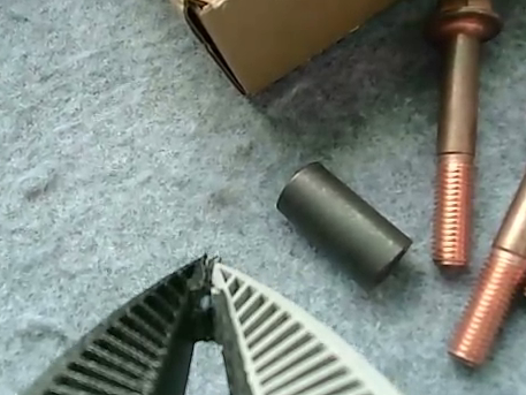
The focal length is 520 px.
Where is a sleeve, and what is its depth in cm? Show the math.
Pixel: (347, 221)
Edge pixels: (289, 179), (393, 267)
Size in the image = sqrt((393 - 289)**2 + (267 - 179)**2) = 136 px
Physical size ~ 3.5 cm
Depth = focal length * physical size / size in the image = 520 * 3.5 / 136 = 13.4 cm
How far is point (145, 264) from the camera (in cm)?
16.4
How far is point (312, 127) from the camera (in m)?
0.159
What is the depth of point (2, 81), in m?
0.199
